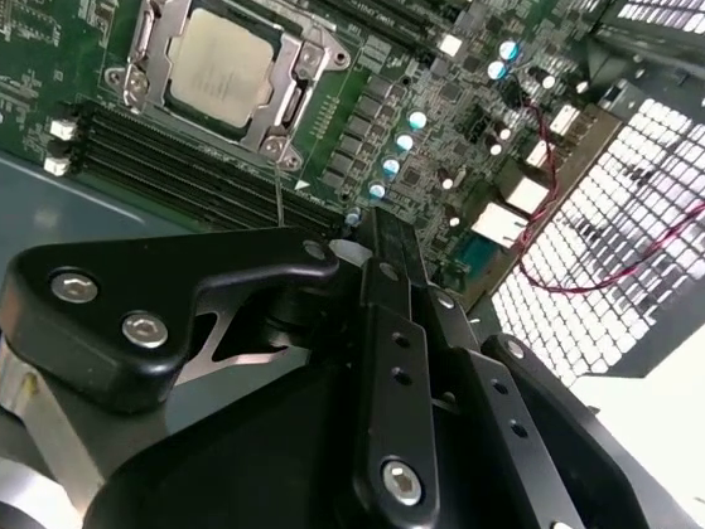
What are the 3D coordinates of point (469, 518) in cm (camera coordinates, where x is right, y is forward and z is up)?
(1.7, 7.0, -3.6)

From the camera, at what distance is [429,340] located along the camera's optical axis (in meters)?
0.110

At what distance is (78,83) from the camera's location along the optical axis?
241 mm

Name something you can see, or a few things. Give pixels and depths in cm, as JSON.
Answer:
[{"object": "metal-framed socket", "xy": [149, 37], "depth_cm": 22.4}]

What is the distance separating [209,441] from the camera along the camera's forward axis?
0.211ft

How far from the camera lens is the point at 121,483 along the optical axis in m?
0.055

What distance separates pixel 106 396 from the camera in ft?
0.224

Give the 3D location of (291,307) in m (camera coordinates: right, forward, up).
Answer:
(-0.013, 0.109, -0.010)

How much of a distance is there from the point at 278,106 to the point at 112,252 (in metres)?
0.170

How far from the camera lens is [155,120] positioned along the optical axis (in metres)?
0.247

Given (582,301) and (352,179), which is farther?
(352,179)

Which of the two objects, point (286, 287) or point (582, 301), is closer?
point (286, 287)

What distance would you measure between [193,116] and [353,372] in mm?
198

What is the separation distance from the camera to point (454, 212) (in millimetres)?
262

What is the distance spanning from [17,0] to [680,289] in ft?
0.939

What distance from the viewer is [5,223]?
22.3 centimetres

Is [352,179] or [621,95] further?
[352,179]

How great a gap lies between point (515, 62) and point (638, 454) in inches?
13.14
